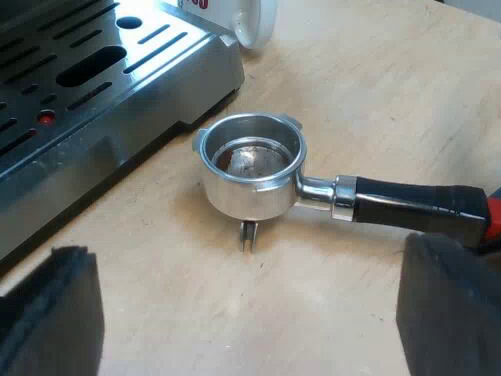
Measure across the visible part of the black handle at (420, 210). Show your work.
Real size ≈ 6.8 cm
Edges: (355, 203), (489, 219)
Apparent size = √((489 - 355)² + (219 - 203)²) = 135 px
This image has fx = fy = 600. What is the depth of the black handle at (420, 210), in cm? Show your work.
Distance = focal length · real size / apparent size = 600 · 6.8 / 135 = 30.2 cm
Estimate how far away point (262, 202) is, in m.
0.32
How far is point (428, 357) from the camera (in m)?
0.11
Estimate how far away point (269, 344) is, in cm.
31.7
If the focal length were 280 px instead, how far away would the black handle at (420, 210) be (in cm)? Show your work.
Distance = focal length · real size / apparent size = 280 · 6.8 / 135 = 14.1 cm
